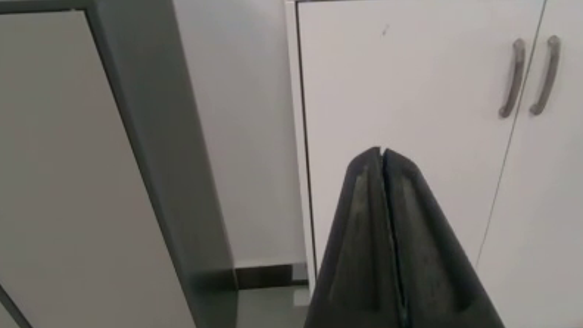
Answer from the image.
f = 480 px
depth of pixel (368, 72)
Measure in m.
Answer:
About 0.443 meters.
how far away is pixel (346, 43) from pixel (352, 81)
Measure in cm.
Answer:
About 3.8 centimeters.
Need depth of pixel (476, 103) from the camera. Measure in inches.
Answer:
About 18.3 inches.
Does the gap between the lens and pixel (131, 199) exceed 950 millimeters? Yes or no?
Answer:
No.
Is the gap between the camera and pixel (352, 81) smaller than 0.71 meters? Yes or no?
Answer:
Yes.
